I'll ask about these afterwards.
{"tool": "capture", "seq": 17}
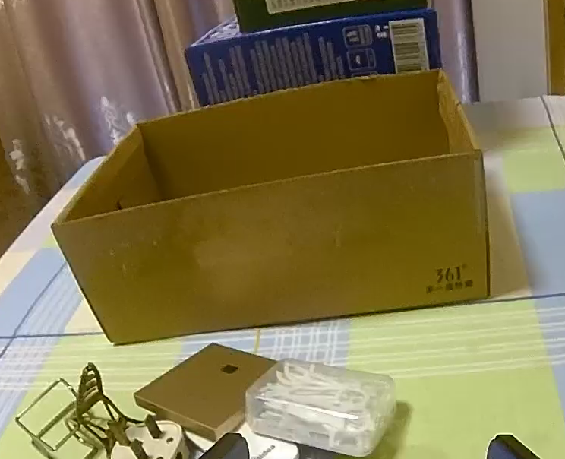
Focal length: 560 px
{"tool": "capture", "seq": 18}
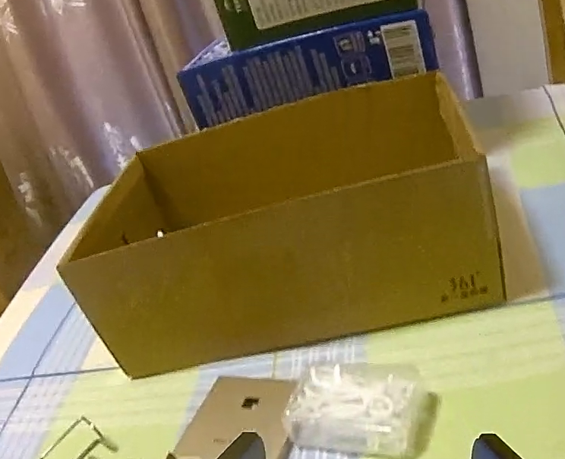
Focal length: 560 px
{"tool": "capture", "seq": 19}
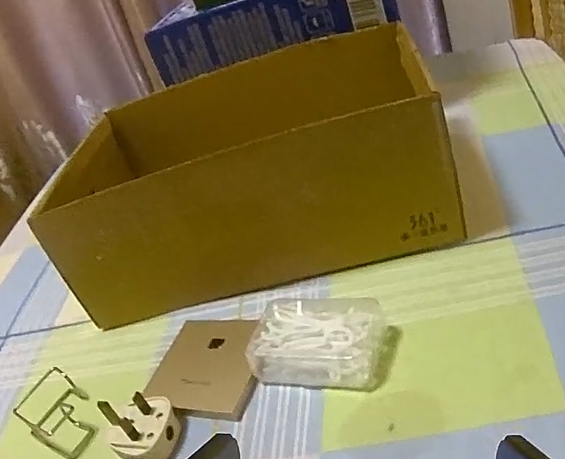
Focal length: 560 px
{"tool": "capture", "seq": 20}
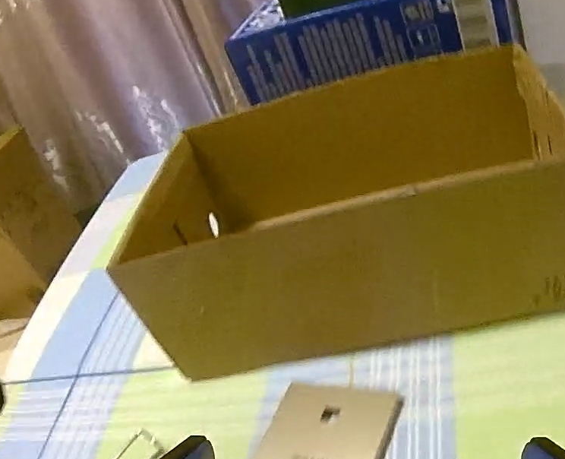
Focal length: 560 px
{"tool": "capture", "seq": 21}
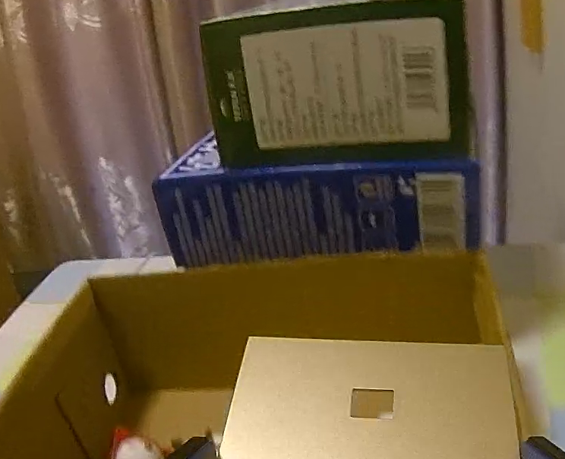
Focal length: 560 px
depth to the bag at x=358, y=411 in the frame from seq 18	337 millimeters
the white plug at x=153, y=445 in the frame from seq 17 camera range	356 millimeters
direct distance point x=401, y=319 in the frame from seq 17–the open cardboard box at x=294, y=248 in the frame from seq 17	102 millimeters
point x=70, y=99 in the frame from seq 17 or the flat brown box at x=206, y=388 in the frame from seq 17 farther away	point x=70, y=99 in the frame from seq 17
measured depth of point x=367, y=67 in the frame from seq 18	580 millimeters
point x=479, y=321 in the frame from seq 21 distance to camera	390 millimeters
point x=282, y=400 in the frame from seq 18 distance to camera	397 millimeters
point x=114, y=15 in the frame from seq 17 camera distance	1648 millimeters
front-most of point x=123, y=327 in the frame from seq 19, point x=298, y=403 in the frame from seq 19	point x=298, y=403 in the frame from seq 19
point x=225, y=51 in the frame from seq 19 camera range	621 millimeters
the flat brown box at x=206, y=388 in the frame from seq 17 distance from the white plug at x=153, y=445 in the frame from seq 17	58 millimeters
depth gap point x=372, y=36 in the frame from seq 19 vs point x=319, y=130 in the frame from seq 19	163 millimeters
